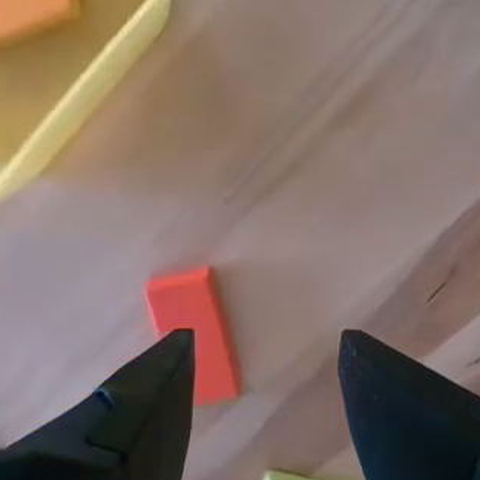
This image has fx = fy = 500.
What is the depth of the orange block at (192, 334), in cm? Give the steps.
Real size ~ 6.2 cm
Edges: (177, 275), (210, 401)
Apparent size = sqrt((210 - 177)**2 + (401 - 275)**2) = 130 px
Distance = focal length * real size / apparent size = 500 * 6.2 / 130 = 23.8 cm
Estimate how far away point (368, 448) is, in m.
0.091
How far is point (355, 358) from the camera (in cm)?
9.5
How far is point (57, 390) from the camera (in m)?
0.249
